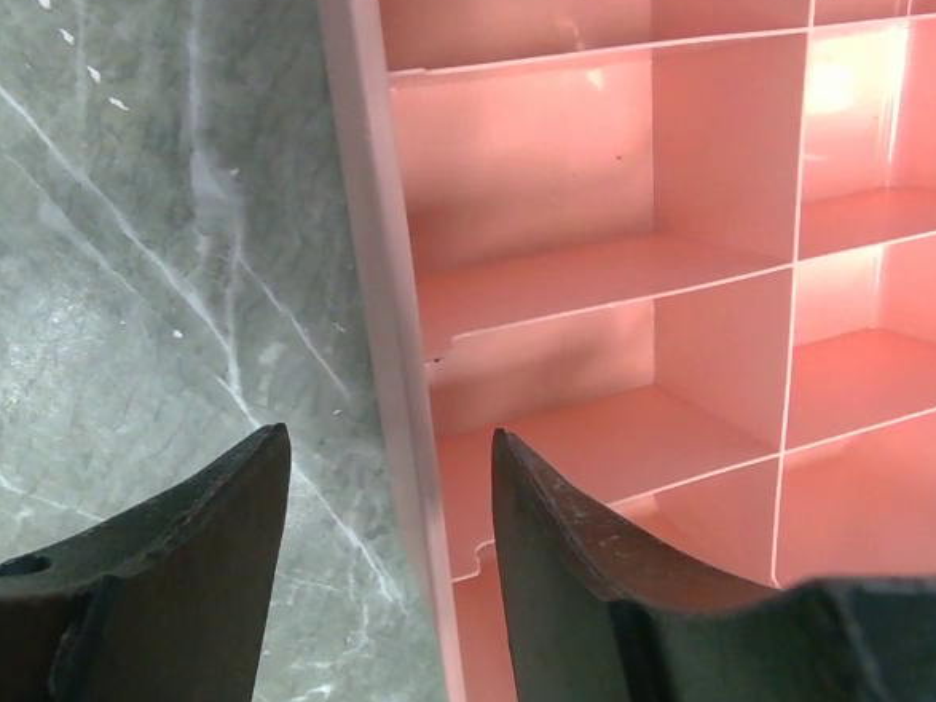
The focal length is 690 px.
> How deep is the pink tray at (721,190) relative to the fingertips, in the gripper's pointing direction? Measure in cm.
9.8 cm
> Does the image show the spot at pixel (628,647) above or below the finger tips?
below
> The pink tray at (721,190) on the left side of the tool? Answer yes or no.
no
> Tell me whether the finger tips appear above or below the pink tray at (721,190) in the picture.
below
